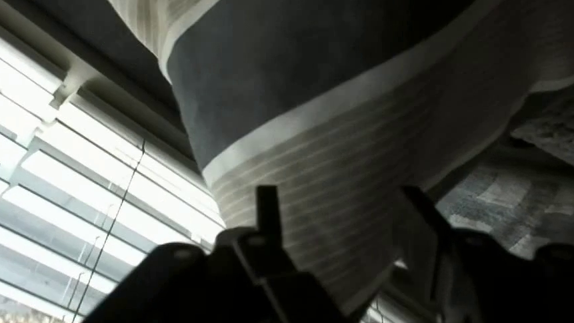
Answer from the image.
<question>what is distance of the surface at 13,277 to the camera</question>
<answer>46.3 cm</answer>
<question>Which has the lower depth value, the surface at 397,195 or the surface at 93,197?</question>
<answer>The surface at 397,195</answer>
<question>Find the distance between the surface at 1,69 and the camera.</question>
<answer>48.9 cm</answer>
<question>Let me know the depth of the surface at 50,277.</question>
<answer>48.2 cm</answer>
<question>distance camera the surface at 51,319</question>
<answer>47.5 cm</answer>
